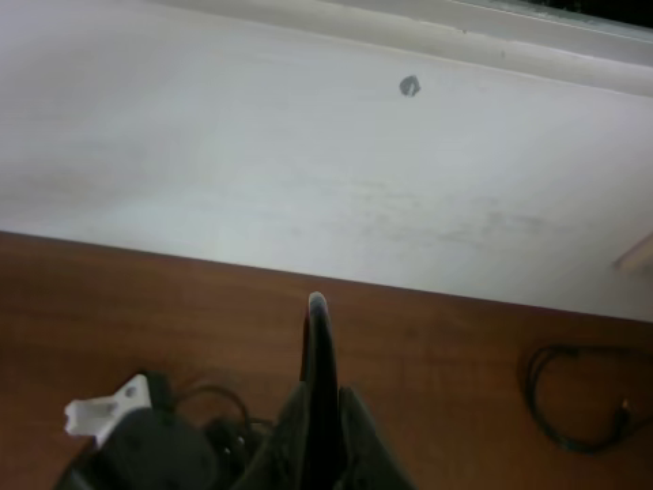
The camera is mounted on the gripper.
(1) What is the direct line distance between point (x=483, y=173) and point (x=580, y=87)? In metres, please.
Solution: 0.116
(2) camera to point (x=162, y=207) distance pls
In metres, please.
Solution: 0.533
(3) farther from camera: point (x=483, y=173) than point (x=396, y=409)? Answer yes or no.
Solution: No.
(4) Depth of point (x=580, y=87) from the viewer? In metres, please.
Solution: 0.363
(5) Of the two, point (x=400, y=184) and point (x=237, y=368), which is closest to the camera?
Solution: point (x=400, y=184)
(6) How far off is point (x=569, y=169) from whoever took this picture? In metres, please.
Solution: 0.438
